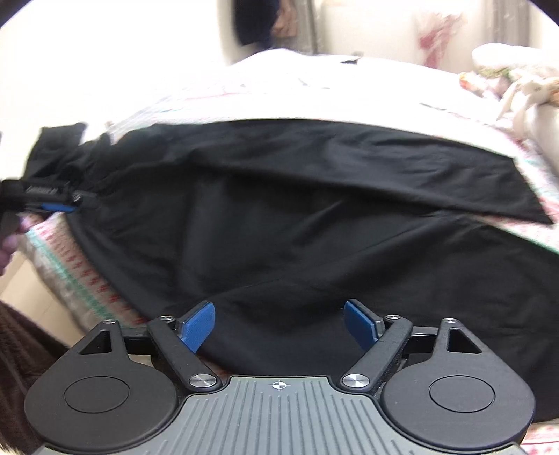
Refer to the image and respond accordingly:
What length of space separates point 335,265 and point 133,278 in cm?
22.3

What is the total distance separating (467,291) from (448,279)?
24 mm

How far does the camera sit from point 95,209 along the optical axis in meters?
0.383

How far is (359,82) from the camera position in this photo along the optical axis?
2.490 ft

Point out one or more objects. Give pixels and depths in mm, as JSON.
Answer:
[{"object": "cover", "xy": [70, 273], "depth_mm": 280}]

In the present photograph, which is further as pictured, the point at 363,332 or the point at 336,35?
the point at 336,35

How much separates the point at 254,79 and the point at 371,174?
33.54 inches

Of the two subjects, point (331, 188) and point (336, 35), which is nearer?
point (331, 188)

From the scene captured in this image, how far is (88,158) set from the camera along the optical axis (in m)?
0.485

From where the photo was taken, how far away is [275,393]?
0.174 feet

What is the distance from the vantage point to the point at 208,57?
5.770ft

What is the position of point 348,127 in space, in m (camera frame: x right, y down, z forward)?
(0.124, -0.214, 0.444)

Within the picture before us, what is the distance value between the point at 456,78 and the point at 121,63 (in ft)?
6.521

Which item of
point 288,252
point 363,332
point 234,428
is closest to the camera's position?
point 234,428

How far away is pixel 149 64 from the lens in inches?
52.70

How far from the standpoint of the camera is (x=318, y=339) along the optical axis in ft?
0.664

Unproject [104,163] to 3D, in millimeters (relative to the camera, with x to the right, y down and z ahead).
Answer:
(-402, -179, 471)

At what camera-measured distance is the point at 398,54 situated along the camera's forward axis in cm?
173.7
